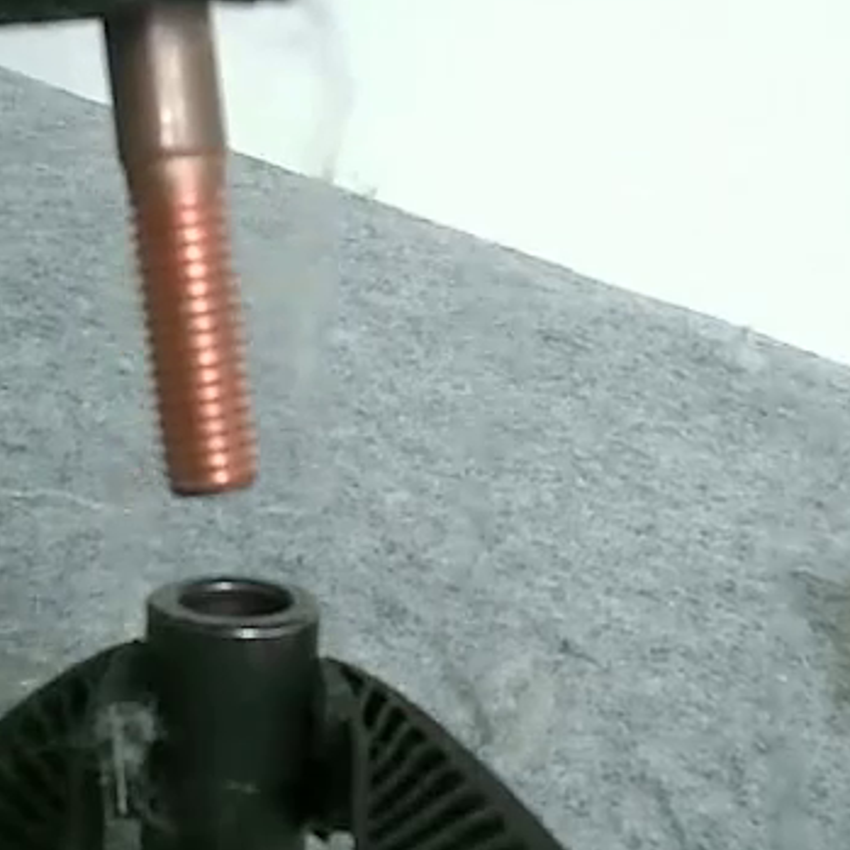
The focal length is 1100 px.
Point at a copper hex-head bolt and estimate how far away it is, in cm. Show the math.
Location: (159, 47)
Edge pixels: (155, 6), (214, 492)
Span in the image = √((214 − 155)² + (492 − 6)²) = 490 px
Real span ≈ 4.1 cm
Distance = focal length × real span / span in the image = 1100 × 4.1 / 490 = 9.2 cm
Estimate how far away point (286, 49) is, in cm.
43.7
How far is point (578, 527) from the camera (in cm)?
28.8
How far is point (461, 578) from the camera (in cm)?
26.3
